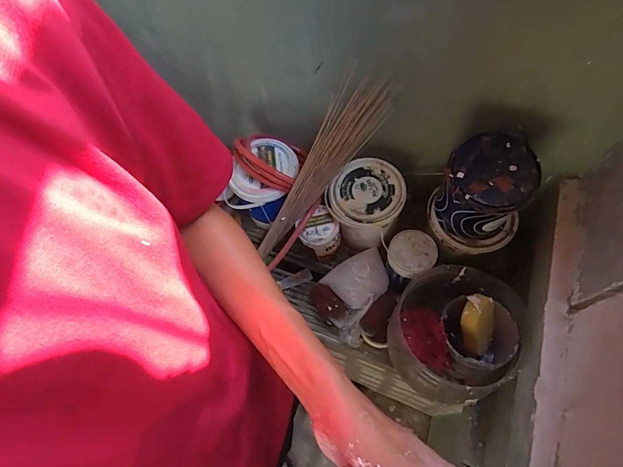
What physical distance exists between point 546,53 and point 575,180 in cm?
29.6

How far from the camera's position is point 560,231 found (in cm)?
71.1

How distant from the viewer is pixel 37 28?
166 mm

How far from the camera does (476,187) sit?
62.3cm

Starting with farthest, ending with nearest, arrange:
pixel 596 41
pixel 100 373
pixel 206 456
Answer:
pixel 596 41
pixel 206 456
pixel 100 373

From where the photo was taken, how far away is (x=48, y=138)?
167 millimetres

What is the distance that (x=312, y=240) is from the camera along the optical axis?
0.856m

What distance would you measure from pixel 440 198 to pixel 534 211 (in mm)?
253

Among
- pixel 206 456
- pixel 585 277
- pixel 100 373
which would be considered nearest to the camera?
pixel 100 373

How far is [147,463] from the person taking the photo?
250mm

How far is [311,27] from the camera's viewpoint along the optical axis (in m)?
0.689

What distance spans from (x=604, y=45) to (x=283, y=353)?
0.627 meters

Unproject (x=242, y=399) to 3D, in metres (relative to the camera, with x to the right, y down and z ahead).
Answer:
(-0.068, 0.165, 0.354)

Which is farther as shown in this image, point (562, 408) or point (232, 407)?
point (562, 408)

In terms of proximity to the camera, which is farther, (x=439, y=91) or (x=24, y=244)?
(x=439, y=91)

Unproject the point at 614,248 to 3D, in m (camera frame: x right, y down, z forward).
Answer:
(0.465, 0.023, 0.547)

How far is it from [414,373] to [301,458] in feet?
2.524

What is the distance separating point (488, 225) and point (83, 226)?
0.679 m

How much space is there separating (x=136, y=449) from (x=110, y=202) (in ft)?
0.552

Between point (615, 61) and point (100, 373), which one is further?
point (615, 61)

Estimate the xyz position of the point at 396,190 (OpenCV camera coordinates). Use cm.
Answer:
(19.7, -9.9, 82.9)

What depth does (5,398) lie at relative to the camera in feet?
0.539

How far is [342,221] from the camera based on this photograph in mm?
825
